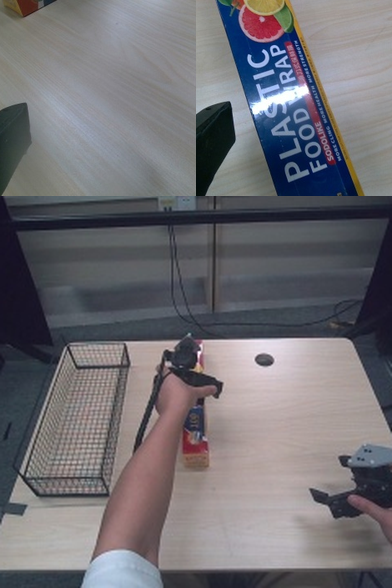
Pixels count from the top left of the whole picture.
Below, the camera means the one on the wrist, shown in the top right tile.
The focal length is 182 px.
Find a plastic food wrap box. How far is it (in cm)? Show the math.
Pixel: (293, 108)
Endpoints: (250, 109), (321, 84)
Span in pixels = √((321 - 250)² + (109 - 84)²) = 75 px
Physical span ≈ 4.8 cm
Distance = focal length · physical span / span in pixels = 182 · 4.8 / 75 = 11.6 cm
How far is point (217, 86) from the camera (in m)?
0.160
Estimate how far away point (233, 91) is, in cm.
16.1
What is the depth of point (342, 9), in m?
0.199
